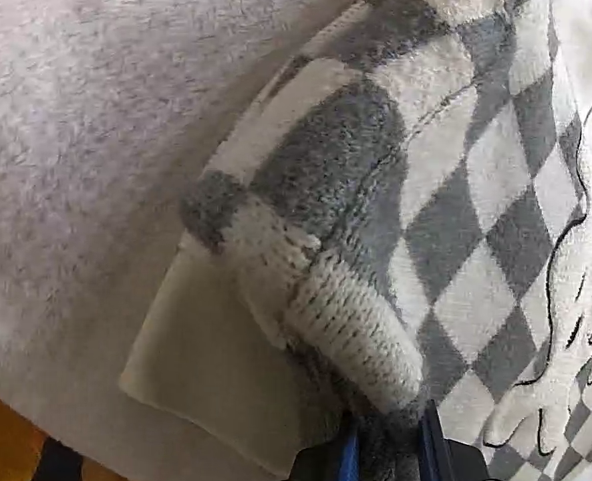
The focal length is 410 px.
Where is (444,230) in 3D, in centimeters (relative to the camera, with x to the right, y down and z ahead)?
(5.2, -0.5, 14.0)

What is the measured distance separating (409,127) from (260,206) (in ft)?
0.17

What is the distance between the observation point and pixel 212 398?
0.14 m

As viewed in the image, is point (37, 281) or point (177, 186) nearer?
point (37, 281)

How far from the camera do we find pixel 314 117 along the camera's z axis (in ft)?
0.36

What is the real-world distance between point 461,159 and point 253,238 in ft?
0.28

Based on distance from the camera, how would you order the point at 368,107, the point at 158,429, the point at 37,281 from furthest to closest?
the point at 158,429
the point at 37,281
the point at 368,107

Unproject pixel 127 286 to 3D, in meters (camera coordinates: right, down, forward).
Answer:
(-0.068, 0.016, 0.155)

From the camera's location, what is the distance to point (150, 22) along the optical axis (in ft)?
0.49

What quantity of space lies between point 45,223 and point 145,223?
0.04 meters

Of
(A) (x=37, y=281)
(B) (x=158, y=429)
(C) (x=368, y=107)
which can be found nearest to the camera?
(C) (x=368, y=107)

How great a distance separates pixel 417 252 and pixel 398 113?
1.81 inches

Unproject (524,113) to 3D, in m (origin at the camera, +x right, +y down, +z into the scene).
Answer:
(0.101, -0.064, 0.164)

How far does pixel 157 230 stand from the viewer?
0.527 feet

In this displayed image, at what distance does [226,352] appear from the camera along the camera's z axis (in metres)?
0.14

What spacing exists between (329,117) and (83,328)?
119 mm

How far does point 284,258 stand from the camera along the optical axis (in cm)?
9.8

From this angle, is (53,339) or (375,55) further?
(53,339)

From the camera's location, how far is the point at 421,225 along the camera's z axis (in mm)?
131

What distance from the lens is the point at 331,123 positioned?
109 millimetres

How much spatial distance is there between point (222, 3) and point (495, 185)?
14.6cm

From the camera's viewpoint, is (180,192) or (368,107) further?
(180,192)

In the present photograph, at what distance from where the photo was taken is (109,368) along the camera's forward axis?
5.95 inches
